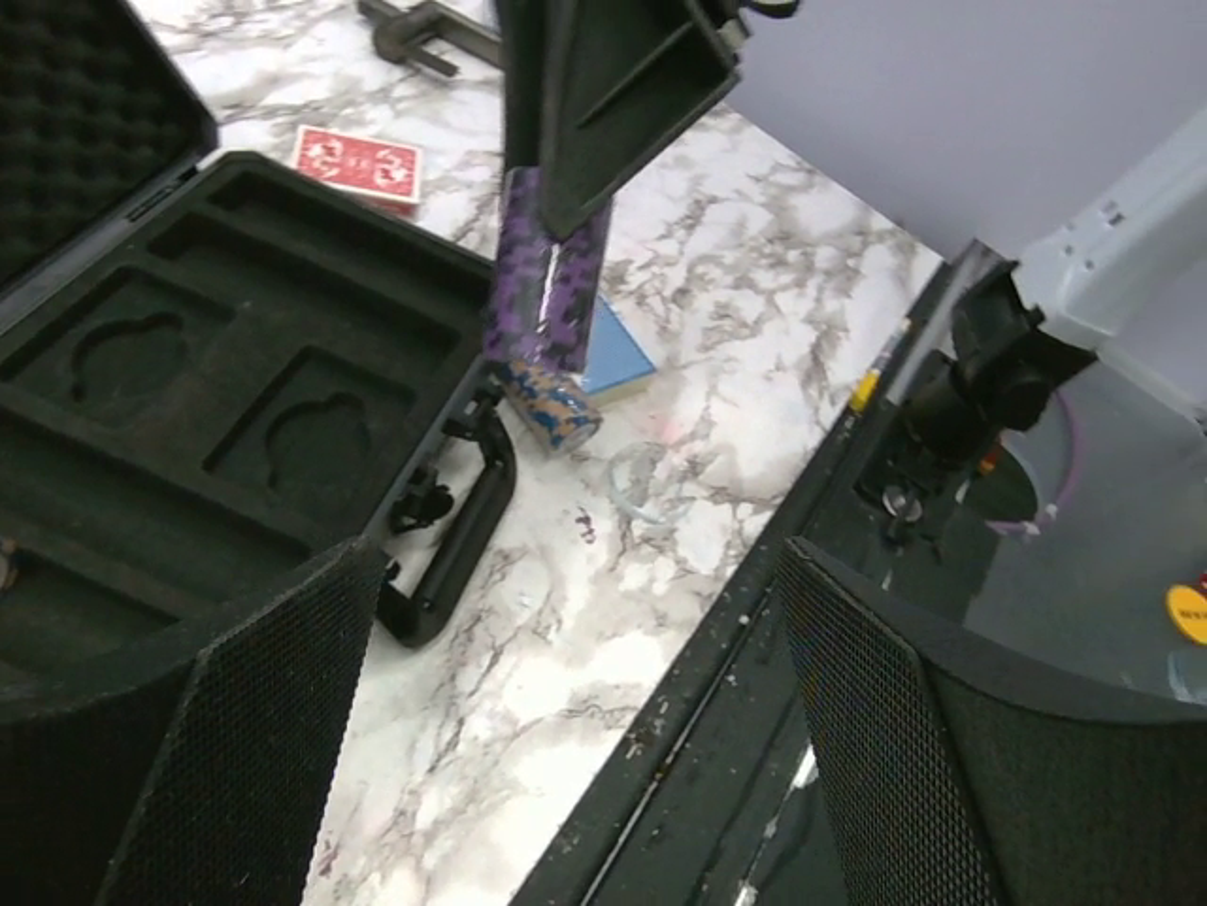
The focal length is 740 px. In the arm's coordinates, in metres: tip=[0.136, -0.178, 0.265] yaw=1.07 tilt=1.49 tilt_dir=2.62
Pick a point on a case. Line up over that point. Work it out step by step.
Case: pixel (240, 353)
Spot straight below the gripper: (441, 799)
Offset right in the picture ≈ -0.135 m
Offset up in the picture ≈ 0.195 m
Picture right, in the arm's axes = (cos(yaw), sin(yaw)) = (cos(1.07), sin(1.07)) = (0.480, 0.877)
Picture up, in the arm's axes = (-sin(yaw), cos(yaw)) = (-0.877, 0.480)
Move = offset right × picture right + offset up × picture up = -0.135 × (0.480, 0.877) + 0.195 × (-0.877, 0.480) = (-0.236, -0.025) m
Target = tip + move = (0.136, -0.178) + (-0.236, -0.025) = (-0.100, -0.203) m
Length of the move = √((-0.236)² + (-0.025)²) = 0.237 m
Already lined up (within 0.02 m)? 0.237 ≥ 0.02, so no
